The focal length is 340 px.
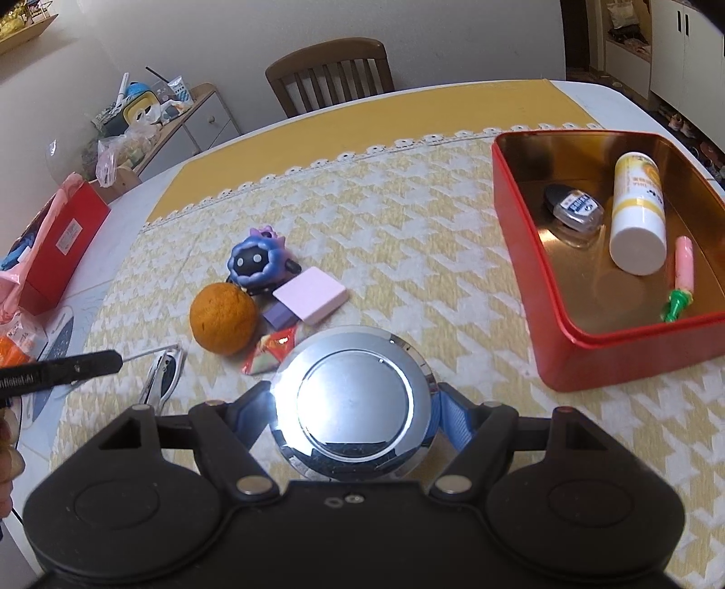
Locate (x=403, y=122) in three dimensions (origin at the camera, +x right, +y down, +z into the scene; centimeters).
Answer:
(6.0, -23.8, 38.0)

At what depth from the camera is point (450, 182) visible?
29.0 cm

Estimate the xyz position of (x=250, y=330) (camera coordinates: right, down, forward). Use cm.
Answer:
(-7.5, 1.5, 23.2)

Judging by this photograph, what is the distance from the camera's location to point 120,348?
310 mm

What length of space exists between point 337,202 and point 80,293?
0.482 metres

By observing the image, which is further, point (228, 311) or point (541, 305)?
point (228, 311)

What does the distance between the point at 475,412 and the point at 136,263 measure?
0.467 m

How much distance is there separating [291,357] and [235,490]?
7.6 cm

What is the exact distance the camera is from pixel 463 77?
3.040ft

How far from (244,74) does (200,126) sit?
268 millimetres

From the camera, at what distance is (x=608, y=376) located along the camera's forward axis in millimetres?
144

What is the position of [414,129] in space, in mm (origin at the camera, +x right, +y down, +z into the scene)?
(71, -217, 362)

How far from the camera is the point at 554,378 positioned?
0.158 meters

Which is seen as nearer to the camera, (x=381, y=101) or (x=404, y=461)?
(x=404, y=461)

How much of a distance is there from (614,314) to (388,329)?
157 millimetres

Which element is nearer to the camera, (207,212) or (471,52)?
(207,212)

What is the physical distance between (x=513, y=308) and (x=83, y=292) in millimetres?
617

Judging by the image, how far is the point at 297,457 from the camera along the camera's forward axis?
112mm

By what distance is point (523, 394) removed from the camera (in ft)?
0.566

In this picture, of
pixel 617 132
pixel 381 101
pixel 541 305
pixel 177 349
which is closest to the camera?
pixel 541 305

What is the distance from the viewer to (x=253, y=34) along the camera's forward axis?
0.801 m

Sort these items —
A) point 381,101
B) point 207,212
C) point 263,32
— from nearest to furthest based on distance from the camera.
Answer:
point 207,212
point 381,101
point 263,32

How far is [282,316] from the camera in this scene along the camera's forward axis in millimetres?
237
